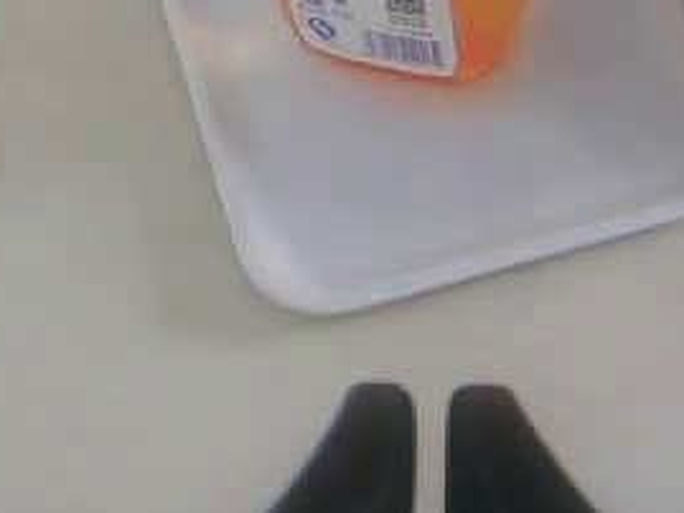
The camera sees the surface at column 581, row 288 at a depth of 42.1 centimeters.
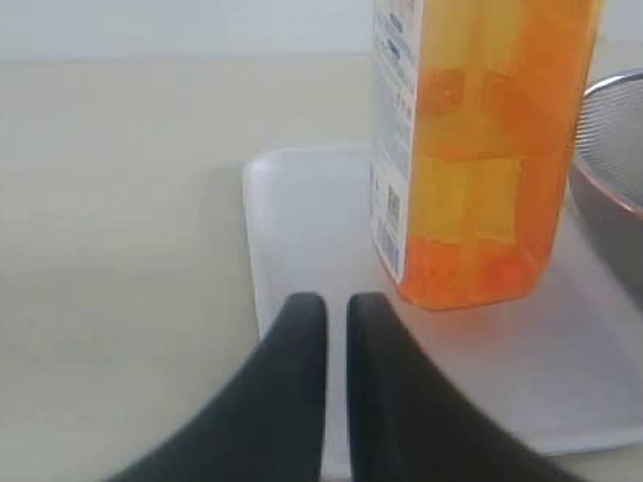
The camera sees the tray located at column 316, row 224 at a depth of 46.7 centimeters.
